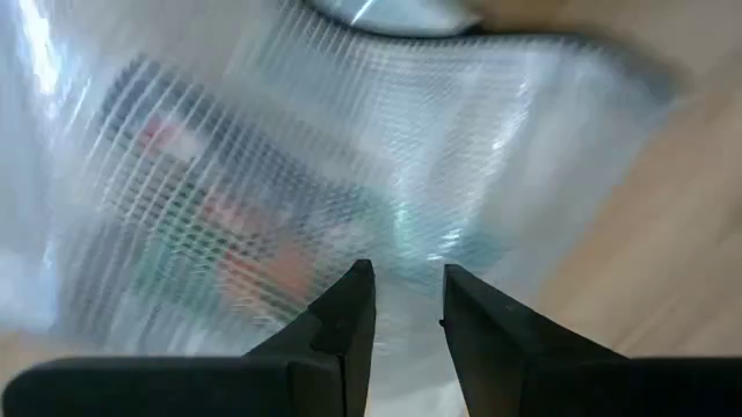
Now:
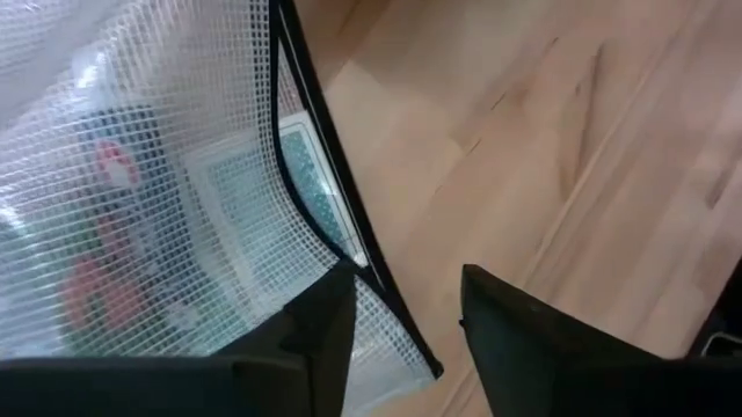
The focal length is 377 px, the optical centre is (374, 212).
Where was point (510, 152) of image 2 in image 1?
[692, 169]
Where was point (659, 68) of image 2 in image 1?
out of view
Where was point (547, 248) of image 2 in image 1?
[699, 284]
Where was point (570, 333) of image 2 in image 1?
on the gripper
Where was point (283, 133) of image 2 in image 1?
moved
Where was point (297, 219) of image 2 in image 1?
moved
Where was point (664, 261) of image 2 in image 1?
out of view
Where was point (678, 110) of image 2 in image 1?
out of view
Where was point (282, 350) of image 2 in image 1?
on the gripper
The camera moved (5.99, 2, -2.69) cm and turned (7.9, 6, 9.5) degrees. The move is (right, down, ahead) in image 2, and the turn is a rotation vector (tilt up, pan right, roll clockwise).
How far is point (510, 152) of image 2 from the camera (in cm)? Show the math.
In image 1: (692, 169)
Lens distortion: small
With the camera's turn undone = (692, 169) rotated by (-7.9, -6, -9.5) degrees = (620, 178)
Parallax in x = 620 - 510 = 110 px
Pixels from centre = 620 - 374 = 246 px
Depth = (focal length · move right - pixels from centre · move ahead) / parallax = (377 · 5.99 - 246 · (-2.69)) / 110 = (2258.23 - (-661.74)) / 110 = 2919.97 / 110 = 26.5 cm
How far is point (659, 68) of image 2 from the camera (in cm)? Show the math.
In image 1: out of view, so can't triangulate
Depth ≈ 29.6 cm
